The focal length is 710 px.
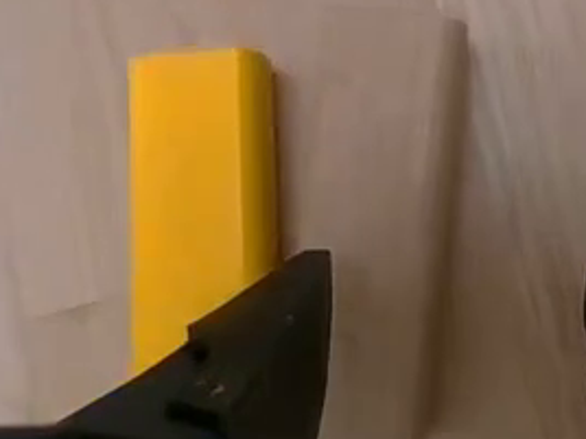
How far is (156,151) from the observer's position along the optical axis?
0.128 metres

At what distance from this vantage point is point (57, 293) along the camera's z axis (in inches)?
5.89

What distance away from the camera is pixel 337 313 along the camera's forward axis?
13.3 centimetres

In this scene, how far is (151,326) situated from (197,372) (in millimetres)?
57

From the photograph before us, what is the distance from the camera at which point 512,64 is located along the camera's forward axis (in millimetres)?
125

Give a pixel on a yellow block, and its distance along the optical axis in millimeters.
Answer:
[200,195], 125 millimeters

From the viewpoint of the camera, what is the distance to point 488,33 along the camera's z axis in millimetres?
127

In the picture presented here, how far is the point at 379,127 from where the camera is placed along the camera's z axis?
0.130 m

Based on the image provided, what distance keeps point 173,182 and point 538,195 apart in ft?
0.212

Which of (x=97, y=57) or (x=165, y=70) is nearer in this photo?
(x=165, y=70)

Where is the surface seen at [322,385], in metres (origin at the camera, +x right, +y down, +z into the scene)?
(0.004, 0.023, 0.100)

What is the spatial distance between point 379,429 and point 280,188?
1.88 inches

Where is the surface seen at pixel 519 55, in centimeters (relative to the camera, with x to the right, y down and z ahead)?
(4.2, -3.0, 12.5)

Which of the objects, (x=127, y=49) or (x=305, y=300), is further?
(x=127, y=49)

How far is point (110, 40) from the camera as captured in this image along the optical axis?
0.485ft

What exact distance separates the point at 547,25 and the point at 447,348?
62 mm

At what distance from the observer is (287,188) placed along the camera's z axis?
136mm
